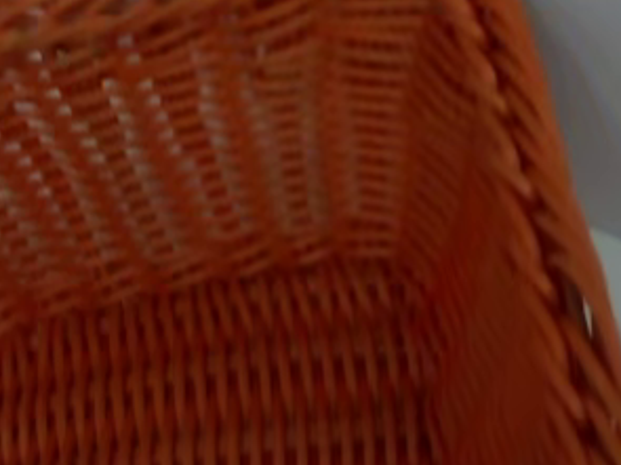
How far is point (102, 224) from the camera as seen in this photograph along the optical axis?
364mm

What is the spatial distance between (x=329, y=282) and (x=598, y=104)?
10.0 cm

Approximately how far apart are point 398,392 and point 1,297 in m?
0.126

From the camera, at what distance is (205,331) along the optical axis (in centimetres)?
37.3

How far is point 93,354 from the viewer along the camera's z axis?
14.84 inches

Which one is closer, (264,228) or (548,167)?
(548,167)

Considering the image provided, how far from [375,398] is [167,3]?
0.119 m

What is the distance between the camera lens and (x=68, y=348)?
381 millimetres

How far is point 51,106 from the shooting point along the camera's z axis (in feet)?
1.076

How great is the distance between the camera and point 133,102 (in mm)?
326

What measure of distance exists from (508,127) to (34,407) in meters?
0.175

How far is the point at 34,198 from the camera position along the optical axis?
0.355 m

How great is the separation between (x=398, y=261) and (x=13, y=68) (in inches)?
4.66

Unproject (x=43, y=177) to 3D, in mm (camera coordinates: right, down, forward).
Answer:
(-73, -15, 349)

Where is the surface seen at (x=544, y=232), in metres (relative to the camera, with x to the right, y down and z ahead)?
(0.046, 0.000, 0.253)

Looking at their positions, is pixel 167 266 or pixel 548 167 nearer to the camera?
pixel 548 167

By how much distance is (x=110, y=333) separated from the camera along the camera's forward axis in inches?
14.98

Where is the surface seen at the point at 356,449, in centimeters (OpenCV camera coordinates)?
(1.2, 5.8, 34.1)

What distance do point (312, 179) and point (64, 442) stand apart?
10.3 centimetres

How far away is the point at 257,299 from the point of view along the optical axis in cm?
37.5
